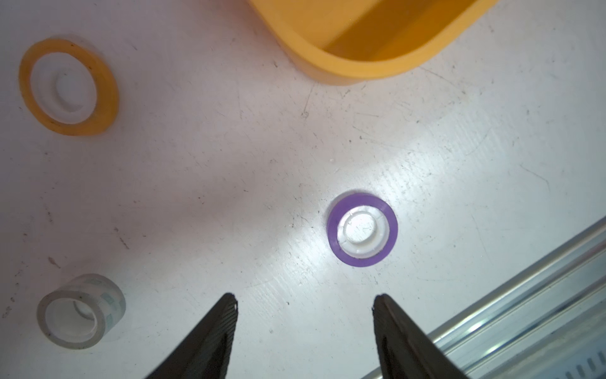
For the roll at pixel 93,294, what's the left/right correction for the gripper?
5.9 inches to the left.
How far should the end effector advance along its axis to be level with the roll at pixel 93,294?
Around 1.6 inches.
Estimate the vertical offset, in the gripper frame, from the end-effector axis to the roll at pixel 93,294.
1.8 inches down.
